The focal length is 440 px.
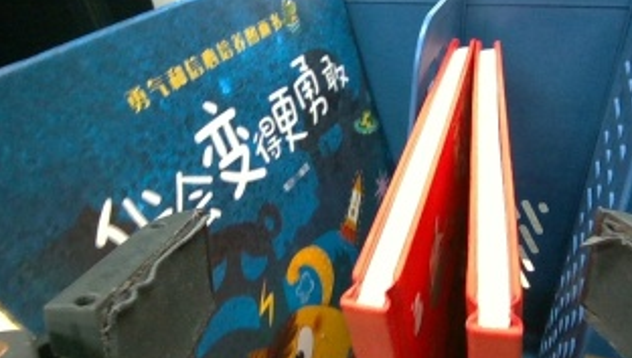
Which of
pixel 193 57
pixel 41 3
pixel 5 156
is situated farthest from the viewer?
pixel 41 3

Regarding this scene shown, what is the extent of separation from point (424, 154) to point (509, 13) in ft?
0.42

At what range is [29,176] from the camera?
0.13 m

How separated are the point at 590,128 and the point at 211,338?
0.22 metres

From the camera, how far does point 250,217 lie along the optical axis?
0.20 m

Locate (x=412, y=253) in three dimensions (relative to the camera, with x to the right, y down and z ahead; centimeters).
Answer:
(2.3, 1.8, 10.2)

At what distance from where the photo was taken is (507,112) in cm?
24.9

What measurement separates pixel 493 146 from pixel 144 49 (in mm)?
120

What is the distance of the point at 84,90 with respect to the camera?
5.51 inches

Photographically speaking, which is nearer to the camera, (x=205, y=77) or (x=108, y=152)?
(x=108, y=152)

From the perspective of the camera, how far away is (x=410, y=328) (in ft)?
0.36

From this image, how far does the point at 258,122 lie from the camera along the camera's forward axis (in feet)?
0.66

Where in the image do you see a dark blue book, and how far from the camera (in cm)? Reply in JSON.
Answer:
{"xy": [185, 160], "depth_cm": 16.9}

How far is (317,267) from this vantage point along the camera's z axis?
235mm

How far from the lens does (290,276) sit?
0.22 m

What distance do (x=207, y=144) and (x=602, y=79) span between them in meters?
0.20

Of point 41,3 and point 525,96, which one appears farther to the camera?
point 41,3

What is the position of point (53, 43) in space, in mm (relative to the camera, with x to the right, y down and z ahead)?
(-841, -437, 1527)

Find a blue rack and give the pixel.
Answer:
(630, 108)
